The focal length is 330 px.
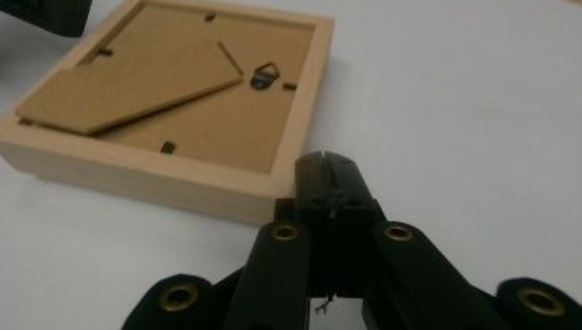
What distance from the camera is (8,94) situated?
181mm

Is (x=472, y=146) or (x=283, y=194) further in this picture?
(x=472, y=146)

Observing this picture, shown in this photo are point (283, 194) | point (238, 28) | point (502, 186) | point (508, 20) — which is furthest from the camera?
point (508, 20)

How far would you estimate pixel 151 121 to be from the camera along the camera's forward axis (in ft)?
0.45

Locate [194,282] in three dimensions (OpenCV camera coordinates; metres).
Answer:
(-0.017, 0.021, 0.058)

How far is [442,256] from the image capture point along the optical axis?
0.204 ft

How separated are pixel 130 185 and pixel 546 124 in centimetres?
21.4

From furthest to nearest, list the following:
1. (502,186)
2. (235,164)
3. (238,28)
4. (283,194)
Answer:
(238,28)
(502,186)
(235,164)
(283,194)

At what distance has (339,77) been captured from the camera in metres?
0.20

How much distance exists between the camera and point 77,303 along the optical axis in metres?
0.12

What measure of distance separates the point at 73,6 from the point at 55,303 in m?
0.14

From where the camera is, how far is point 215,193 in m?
0.12

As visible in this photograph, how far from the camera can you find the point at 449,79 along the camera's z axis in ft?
0.66

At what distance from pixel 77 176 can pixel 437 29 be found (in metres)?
0.24

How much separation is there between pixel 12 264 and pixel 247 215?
92 millimetres

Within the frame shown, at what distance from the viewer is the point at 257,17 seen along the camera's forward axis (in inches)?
7.15

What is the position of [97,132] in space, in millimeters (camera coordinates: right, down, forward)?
(-78, -13, 132)

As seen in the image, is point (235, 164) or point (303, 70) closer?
point (235, 164)

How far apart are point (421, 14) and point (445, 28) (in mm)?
22

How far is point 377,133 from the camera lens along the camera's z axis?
0.17m

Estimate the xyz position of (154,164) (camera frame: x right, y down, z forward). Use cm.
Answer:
(-5.0, 0.0, 12.0)

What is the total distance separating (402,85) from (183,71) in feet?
0.41

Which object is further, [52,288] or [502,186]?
[502,186]
